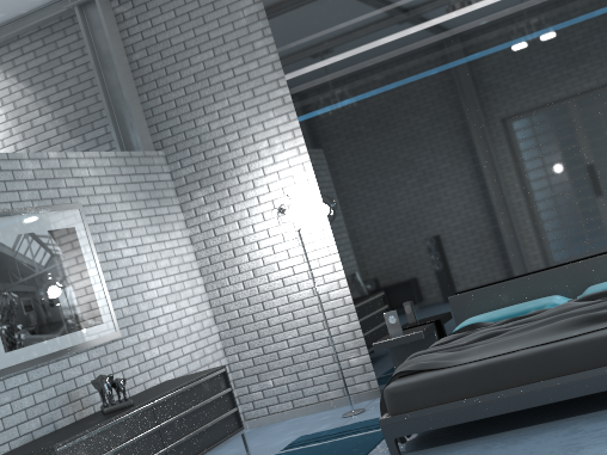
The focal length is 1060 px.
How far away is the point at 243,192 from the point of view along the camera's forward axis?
8.89 metres

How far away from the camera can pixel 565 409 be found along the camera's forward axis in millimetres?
6051

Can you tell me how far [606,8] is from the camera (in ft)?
25.1

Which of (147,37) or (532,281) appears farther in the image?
(147,37)

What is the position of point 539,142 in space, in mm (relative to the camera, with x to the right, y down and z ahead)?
(1748, -627, 7886)

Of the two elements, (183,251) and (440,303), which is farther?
(183,251)

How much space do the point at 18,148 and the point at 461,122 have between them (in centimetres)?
409

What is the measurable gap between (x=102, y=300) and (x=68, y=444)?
188 centimetres

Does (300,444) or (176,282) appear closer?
(300,444)

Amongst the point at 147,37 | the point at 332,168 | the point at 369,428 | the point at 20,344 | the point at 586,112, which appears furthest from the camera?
the point at 147,37

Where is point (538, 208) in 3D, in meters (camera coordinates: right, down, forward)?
(1.75, -0.14, 7.92)

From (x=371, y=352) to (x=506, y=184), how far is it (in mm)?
1713

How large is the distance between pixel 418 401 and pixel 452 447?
32cm

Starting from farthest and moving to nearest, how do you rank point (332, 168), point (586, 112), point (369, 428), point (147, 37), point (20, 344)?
point (147, 37) > point (332, 168) > point (586, 112) > point (369, 428) > point (20, 344)

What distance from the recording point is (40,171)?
731 centimetres

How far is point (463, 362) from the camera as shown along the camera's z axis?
597cm

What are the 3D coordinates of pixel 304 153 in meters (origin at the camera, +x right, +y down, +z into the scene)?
(0.00, -0.60, 8.68)

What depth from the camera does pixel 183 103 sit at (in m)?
9.02

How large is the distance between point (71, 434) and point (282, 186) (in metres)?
3.36

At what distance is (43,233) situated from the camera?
280 inches

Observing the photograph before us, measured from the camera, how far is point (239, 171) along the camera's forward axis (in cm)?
889

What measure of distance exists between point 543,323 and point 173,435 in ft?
8.08

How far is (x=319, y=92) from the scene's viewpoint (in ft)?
27.7
